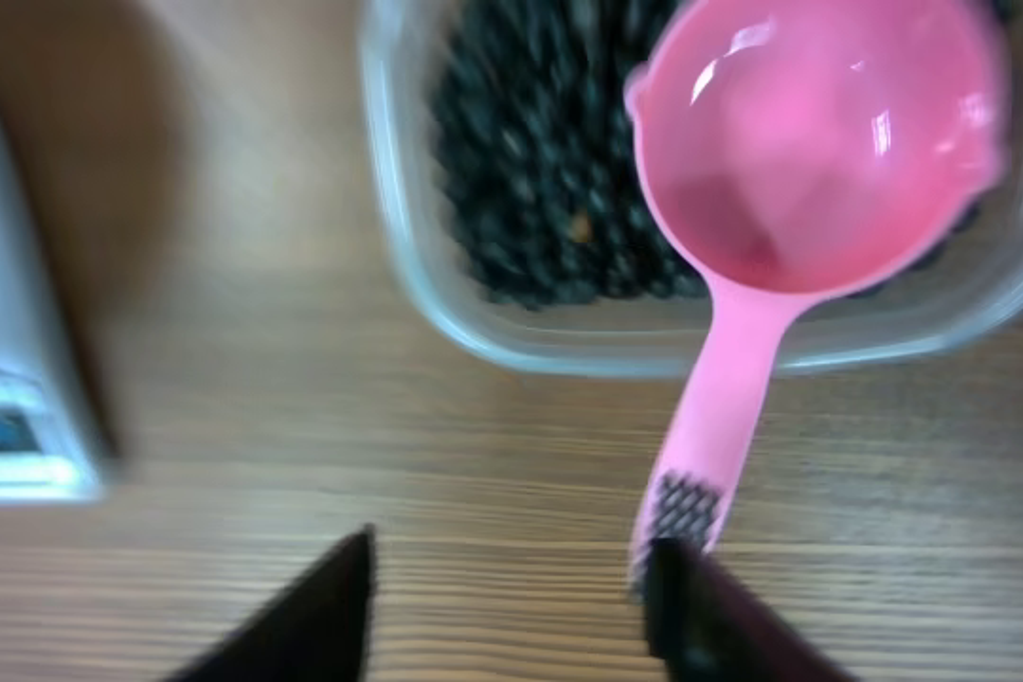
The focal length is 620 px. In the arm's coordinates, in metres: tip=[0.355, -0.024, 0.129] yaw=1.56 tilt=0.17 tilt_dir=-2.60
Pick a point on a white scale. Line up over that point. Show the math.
White scale: at (10, 438)
Spot straight below the gripper: (556, 328)
Error right in the image ≈ -0.224 m
Error up in the image ≈ -0.051 m
Image right, in the arm's axes = (cos(yaw), sin(yaw)) = (cos(1.56), sin(1.56)) = (0.011, 1.000)
Image up, in the arm's axes = (-sin(yaw), cos(yaw)) = (-1.000, 0.011)
Move = error right × image right + error up × image up = -0.224 × (0.011, 1.000) + (-0.051) × (-1.000, 0.011) = (0.049, -0.225) m
Goal = tip + move = (0.355, -0.024) + (0.049, -0.225) = (0.404, -0.249) m
Length of the move = √(0.049² + (-0.225)²) = 0.230 m
Lined up before moving (within 0.02 m)? 0.230 ≥ 0.02, so no
